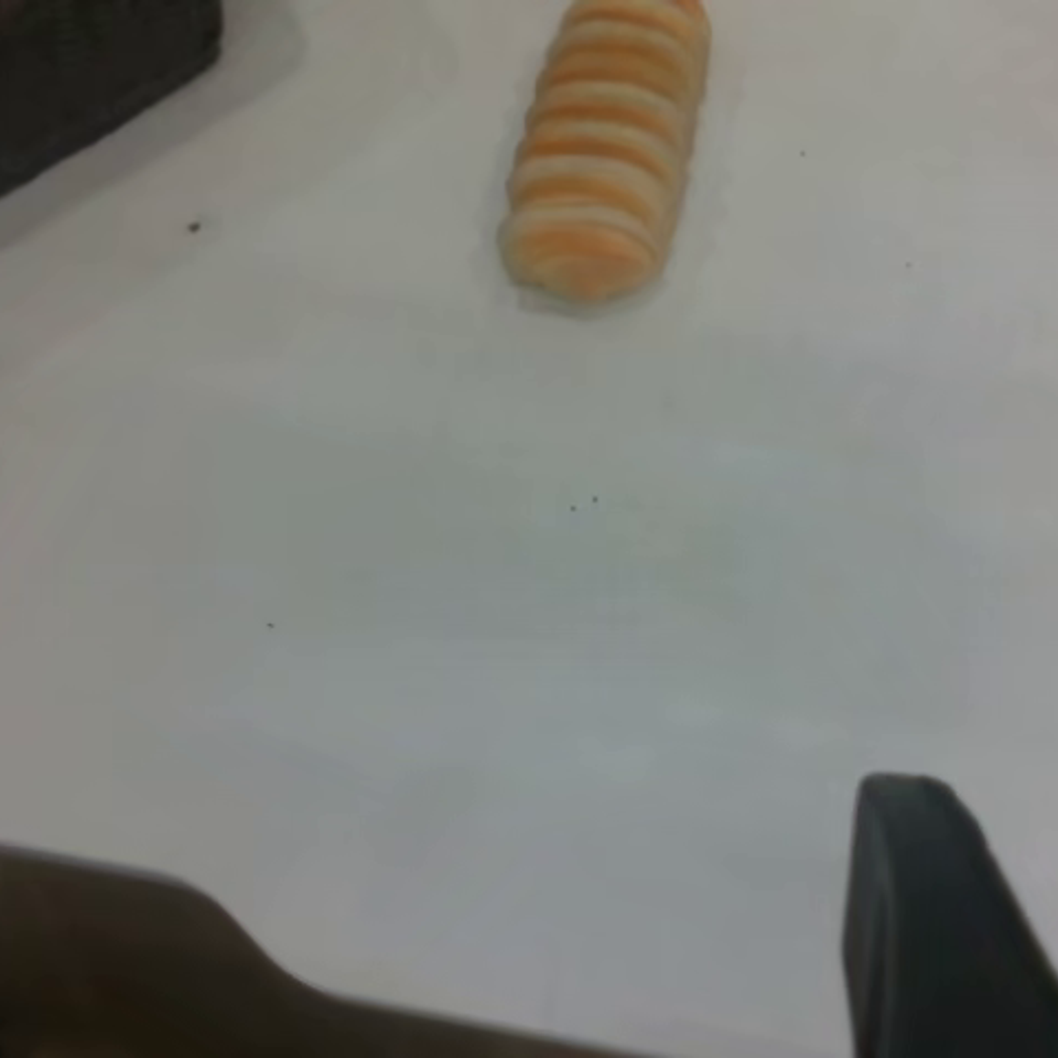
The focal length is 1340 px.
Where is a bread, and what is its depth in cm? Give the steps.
Pixel: (600, 146)
Edge pixels: (524, 129), (689, 162)
Span in pixels = √((689 - 524)² + (162 - 129)²) = 168 px
Actual span ≈ 6.3 cm
Depth = focal length · actual span / span in pixels = 1340 · 6.3 / 168 = 50.2 cm
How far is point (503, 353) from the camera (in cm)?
50.2
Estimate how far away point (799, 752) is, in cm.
43.3
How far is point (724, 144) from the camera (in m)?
0.544
